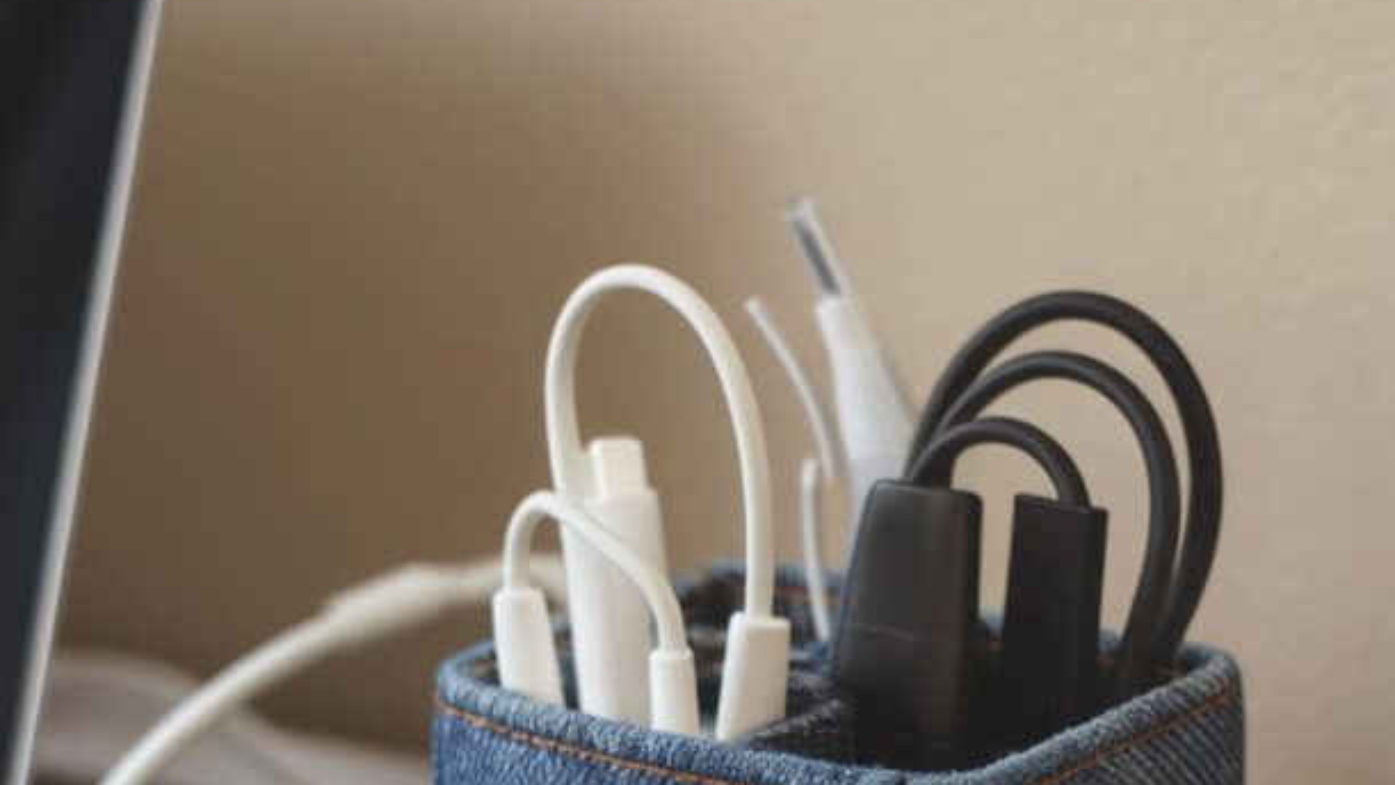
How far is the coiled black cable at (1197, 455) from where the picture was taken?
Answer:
about 26.3 inches
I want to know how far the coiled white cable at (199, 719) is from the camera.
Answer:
about 31.1 inches
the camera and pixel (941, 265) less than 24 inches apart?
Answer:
no
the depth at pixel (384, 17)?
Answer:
about 32.7 inches
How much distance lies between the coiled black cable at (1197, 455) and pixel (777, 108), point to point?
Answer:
about 5.7 inches
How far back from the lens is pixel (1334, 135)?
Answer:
about 28.5 inches
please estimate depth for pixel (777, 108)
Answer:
about 30.8 inches
